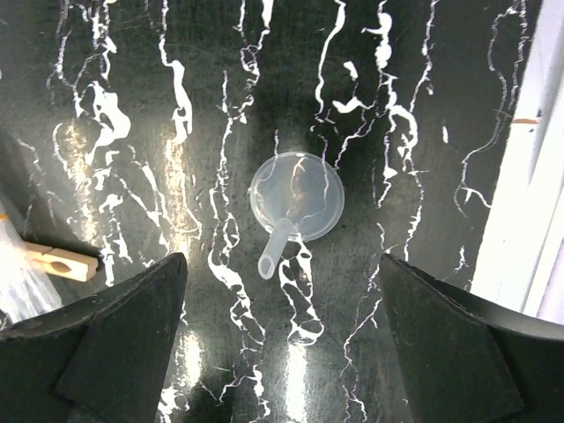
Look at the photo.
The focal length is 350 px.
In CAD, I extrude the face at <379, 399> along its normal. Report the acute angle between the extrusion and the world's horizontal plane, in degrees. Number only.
90

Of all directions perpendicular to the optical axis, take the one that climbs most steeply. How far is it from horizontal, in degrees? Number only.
21

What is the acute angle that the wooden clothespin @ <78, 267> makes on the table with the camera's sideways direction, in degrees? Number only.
9

